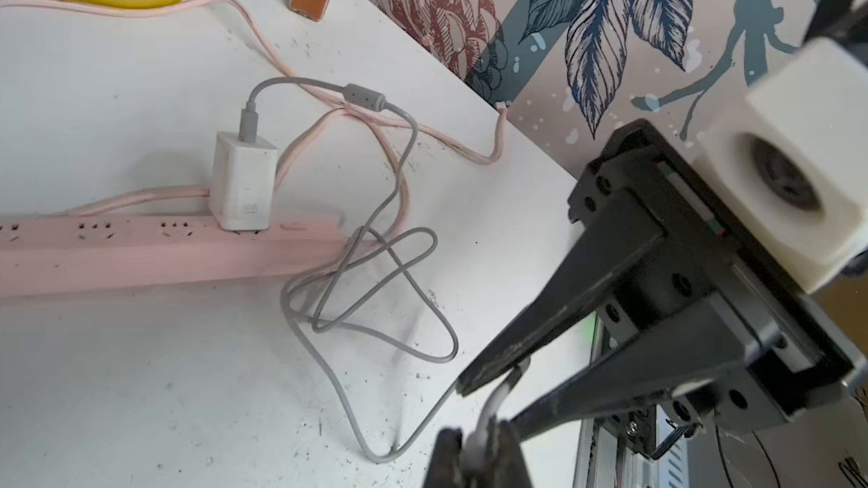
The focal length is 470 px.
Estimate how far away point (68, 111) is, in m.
0.350
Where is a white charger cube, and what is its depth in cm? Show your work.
Pixel: (243, 161)
Endpoints: (236, 230), (247, 143)
Size in pixels = √((247 - 236)² + (230 - 143)²) = 88 px
True size ≈ 5.8 cm
Depth = focal length × true size / size in pixels = 470 × 5.8 / 88 = 31.0 cm
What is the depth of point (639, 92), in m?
0.713
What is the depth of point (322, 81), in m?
0.521
